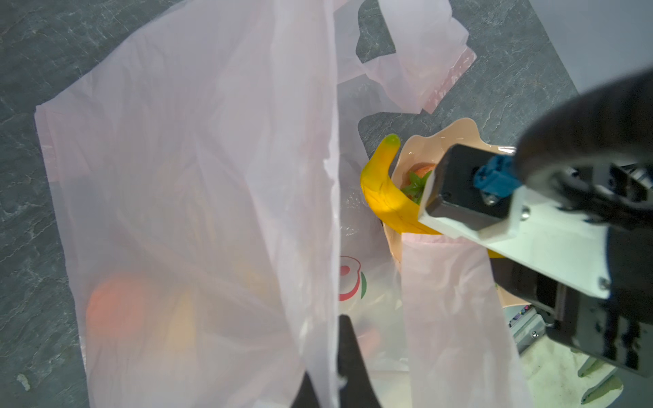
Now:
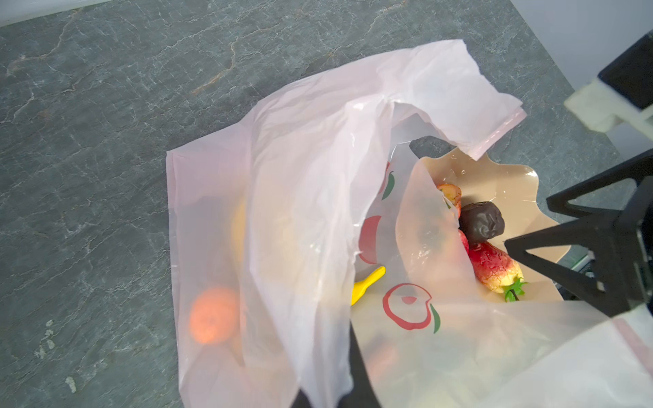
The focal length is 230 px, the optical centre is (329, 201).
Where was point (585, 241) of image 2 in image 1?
moved
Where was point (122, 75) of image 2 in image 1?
[62, 25]
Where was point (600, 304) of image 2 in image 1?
moved
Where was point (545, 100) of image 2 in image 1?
[537, 79]
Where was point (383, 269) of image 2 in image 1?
moved
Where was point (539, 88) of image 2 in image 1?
[532, 66]
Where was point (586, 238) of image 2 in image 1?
moved
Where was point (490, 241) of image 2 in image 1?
hidden
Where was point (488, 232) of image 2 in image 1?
hidden
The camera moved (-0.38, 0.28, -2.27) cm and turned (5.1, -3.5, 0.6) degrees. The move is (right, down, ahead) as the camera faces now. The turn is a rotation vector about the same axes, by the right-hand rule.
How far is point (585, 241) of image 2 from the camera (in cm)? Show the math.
Match in image 1: it moved, so can't triangulate
Depth ~ 14.4 cm
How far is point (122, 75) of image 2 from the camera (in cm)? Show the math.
Match in image 1: (62, 25)
Lens distortion: small, but non-square pixels can throw off triangulation
Depth ~ 33.9 cm
